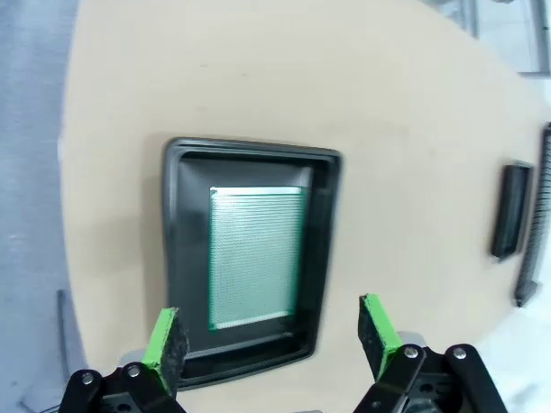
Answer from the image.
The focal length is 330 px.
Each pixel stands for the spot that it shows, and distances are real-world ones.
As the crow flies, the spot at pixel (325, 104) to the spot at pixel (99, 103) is 181 mm.
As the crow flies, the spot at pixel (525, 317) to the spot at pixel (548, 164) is 1282 mm.
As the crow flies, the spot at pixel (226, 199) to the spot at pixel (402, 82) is 226 mm.
